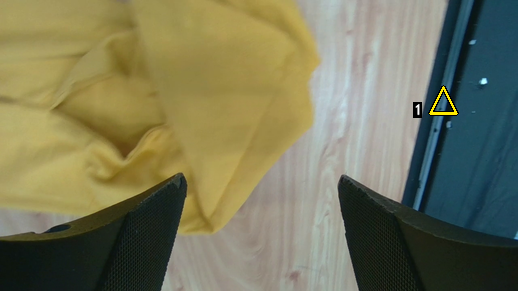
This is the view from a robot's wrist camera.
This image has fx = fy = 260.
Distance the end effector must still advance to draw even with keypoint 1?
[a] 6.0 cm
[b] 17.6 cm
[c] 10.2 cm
[c] 10.2 cm
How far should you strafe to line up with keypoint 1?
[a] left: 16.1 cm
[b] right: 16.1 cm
[b] right: 16.1 cm
